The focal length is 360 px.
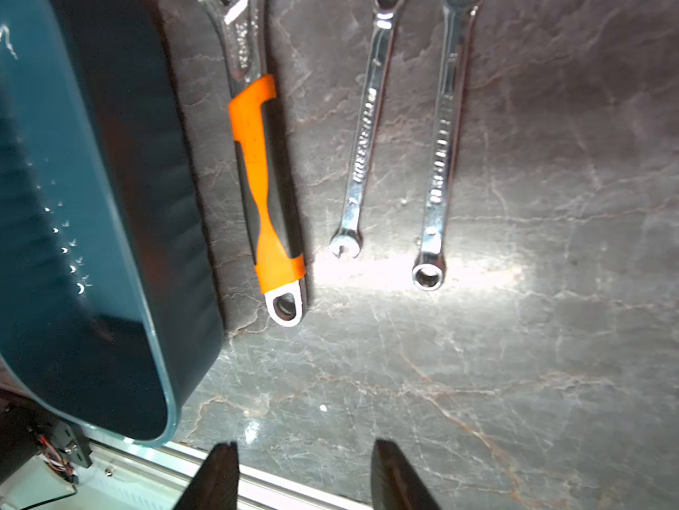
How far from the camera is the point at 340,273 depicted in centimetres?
19.3

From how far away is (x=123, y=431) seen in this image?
0.680 ft

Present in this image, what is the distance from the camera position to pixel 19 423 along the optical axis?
15.11 inches

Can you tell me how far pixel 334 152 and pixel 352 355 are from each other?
108 mm

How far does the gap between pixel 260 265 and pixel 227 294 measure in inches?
1.97

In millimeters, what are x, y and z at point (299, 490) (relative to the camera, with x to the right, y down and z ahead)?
(-33, 171, 280)

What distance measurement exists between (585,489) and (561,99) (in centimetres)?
17.7

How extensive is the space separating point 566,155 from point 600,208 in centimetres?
2.3

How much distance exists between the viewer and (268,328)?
0.23m

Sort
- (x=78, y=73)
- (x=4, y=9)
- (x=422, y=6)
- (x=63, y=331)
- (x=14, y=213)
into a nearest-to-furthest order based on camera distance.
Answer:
1. (x=78, y=73)
2. (x=422, y=6)
3. (x=4, y=9)
4. (x=14, y=213)
5. (x=63, y=331)

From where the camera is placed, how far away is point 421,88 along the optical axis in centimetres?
15.0

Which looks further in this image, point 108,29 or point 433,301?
point 433,301

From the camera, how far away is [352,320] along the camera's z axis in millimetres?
203

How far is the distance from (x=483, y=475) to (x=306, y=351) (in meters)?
0.12

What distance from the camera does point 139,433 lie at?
0.668 feet

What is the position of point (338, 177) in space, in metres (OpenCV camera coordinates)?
(-0.002, -0.034, 0.174)

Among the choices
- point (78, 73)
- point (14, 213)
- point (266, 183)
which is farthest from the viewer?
point (14, 213)

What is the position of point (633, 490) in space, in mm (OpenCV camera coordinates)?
(138, 104, 188)

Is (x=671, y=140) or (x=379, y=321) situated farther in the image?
(x=379, y=321)

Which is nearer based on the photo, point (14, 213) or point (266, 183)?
point (266, 183)

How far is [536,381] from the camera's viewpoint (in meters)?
0.18

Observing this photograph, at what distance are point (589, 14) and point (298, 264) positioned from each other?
14.1 cm

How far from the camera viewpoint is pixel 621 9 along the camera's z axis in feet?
0.41
